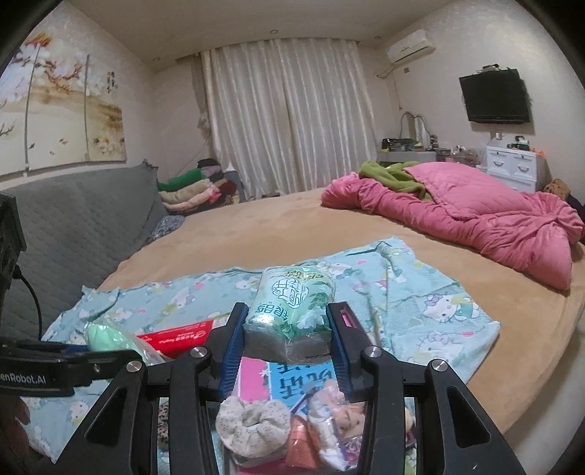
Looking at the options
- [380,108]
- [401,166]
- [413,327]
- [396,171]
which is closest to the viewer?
[413,327]

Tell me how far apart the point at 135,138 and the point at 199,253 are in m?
1.846

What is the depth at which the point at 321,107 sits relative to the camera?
8.490 feet

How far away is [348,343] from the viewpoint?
0.087 meters

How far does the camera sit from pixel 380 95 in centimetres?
262.4

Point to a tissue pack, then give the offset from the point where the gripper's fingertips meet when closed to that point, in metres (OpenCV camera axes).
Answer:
(292, 299), offset (0.001, -0.009, -0.005)

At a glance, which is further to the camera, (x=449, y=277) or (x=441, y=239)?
(x=441, y=239)

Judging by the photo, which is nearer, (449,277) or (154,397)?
(154,397)

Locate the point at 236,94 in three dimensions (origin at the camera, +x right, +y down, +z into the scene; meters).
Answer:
(-0.670, -2.001, 2.353)

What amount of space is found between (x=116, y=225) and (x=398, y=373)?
145.5cm

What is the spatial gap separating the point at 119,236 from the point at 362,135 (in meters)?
3.133

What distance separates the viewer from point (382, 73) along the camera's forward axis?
2455 millimetres

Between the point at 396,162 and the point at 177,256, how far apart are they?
2943 mm

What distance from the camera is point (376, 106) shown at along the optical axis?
8.785 ft

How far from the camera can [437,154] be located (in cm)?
210.8

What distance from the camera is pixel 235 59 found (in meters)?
2.152

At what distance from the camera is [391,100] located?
8.684ft

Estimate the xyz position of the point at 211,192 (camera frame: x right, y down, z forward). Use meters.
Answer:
(-0.695, -0.517, 1.905)
